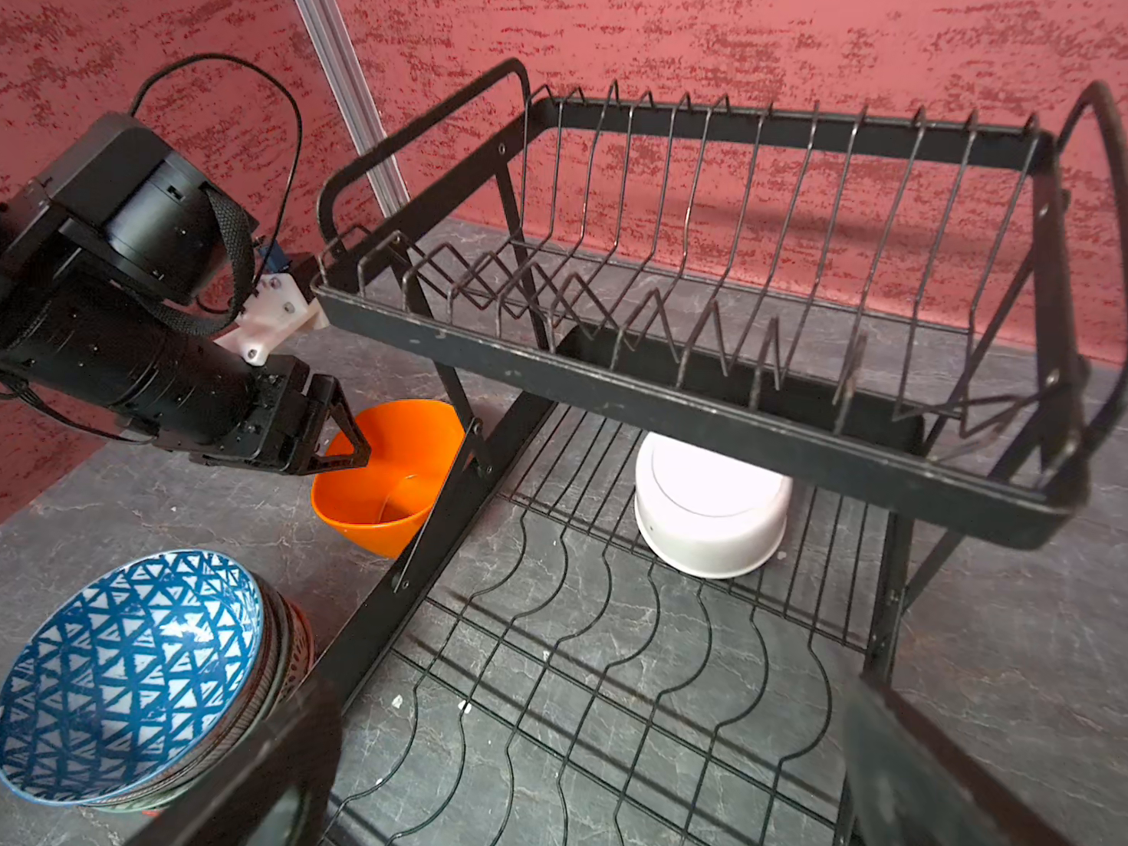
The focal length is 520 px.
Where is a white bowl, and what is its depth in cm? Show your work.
Position in the image: (712, 502)
Edge pixels: (635, 491), (781, 539)
Size in pixels = sqrt((781 - 635)**2 + (539 - 491)**2) = 154 px
Physical size ~ 9.8 cm
Distance from the camera = focal length * physical size / size in pixels = 520 * 9.8 / 154 = 33.1 cm
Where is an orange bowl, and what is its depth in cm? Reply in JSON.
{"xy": [375, 502], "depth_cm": 44.0}
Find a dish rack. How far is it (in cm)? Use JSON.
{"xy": [590, 707], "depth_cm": 31.2}
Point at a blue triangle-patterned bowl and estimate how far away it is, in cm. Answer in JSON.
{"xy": [129, 672], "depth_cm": 29.6}
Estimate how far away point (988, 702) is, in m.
0.305
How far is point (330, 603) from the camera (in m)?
0.402
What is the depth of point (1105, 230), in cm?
40.8
